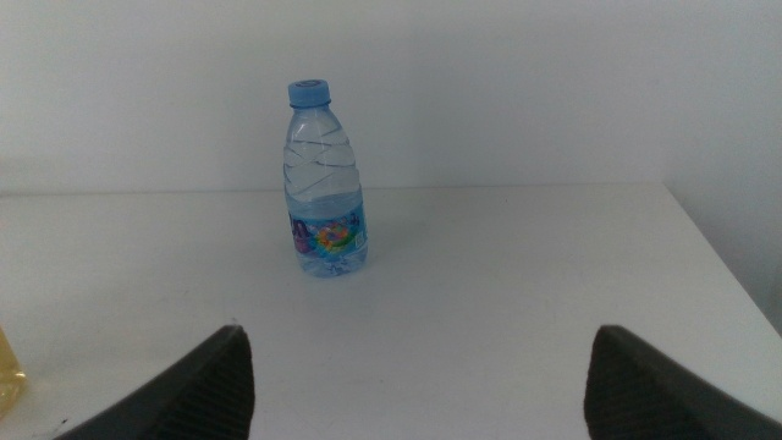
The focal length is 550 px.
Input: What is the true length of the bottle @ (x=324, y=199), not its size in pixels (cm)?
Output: 16.5
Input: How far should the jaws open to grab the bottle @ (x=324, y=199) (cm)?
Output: 6.1
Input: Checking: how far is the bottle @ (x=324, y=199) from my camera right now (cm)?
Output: 45.2
